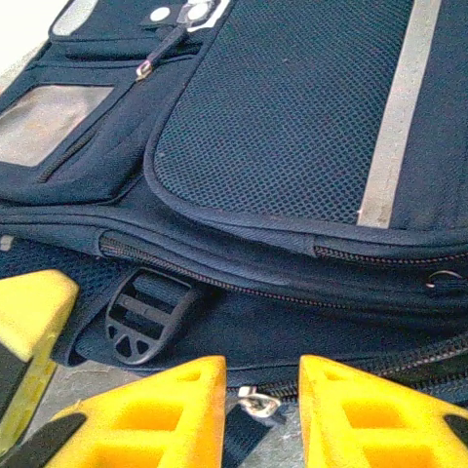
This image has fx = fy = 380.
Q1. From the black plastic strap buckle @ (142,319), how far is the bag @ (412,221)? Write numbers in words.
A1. Four inches.

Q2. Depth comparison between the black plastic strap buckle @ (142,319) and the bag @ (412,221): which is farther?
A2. The black plastic strap buckle.

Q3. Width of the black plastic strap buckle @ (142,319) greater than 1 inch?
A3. Yes.

